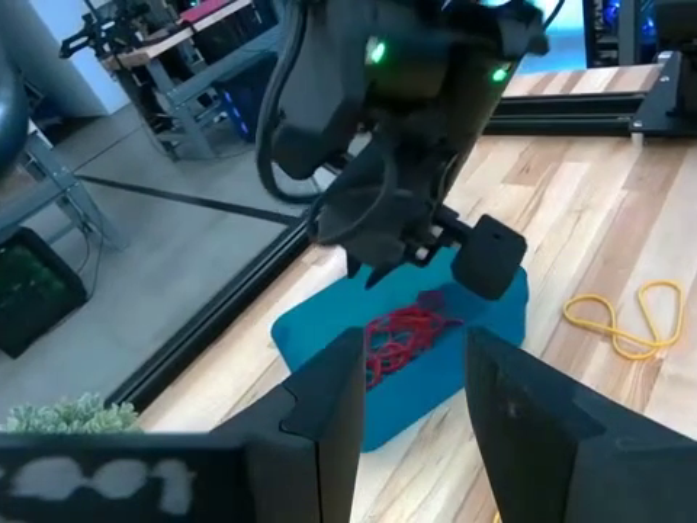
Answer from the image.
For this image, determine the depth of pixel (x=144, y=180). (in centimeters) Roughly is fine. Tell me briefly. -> The image puts pixel (x=144, y=180) at a depth of 390 cm.
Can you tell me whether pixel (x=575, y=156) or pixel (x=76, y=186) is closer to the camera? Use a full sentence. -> Weighing pixel (x=575, y=156) against pixel (x=76, y=186) for camera distance, the nearer is pixel (x=575, y=156).
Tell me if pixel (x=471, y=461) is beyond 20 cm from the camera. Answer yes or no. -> Yes
